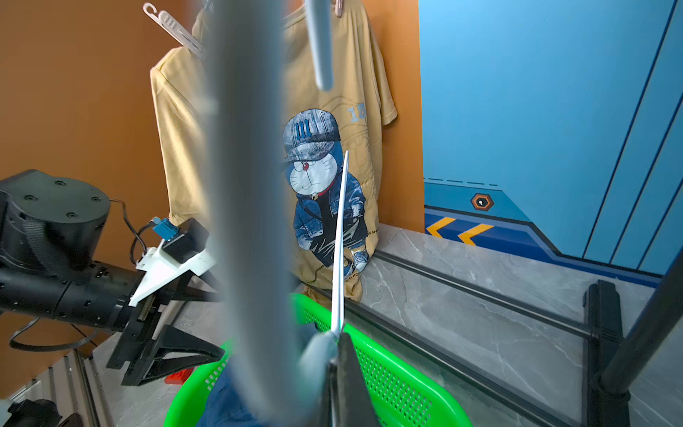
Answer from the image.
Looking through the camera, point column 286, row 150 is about 42 cm away.
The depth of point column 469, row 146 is 53 cm.
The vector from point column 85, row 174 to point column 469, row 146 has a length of 90 cm.
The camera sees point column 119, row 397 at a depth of 48 cm.
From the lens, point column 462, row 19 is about 43 cm away.
